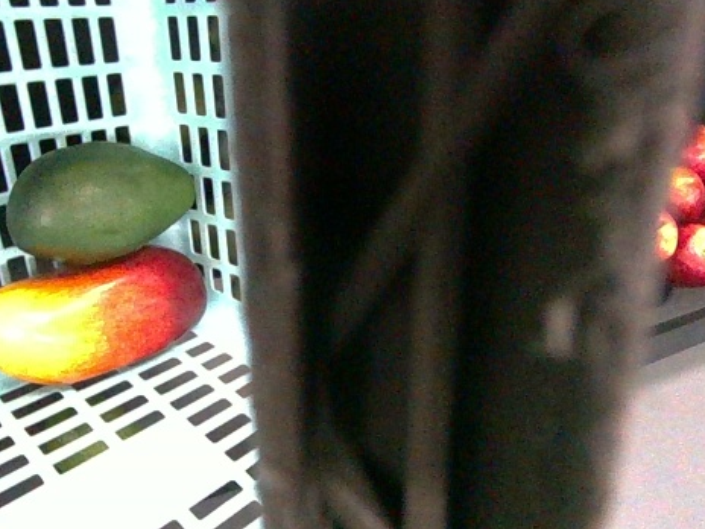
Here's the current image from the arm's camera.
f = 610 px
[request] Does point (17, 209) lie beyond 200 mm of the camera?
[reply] Yes
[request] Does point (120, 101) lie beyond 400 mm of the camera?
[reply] No
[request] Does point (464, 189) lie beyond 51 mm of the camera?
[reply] Yes
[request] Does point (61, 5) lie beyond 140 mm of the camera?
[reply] Yes
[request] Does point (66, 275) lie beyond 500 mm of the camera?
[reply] No
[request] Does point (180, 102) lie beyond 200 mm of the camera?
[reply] Yes
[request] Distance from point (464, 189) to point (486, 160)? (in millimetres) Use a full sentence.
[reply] The direct distance between point (486, 160) and point (464, 189) works out to 5 mm.
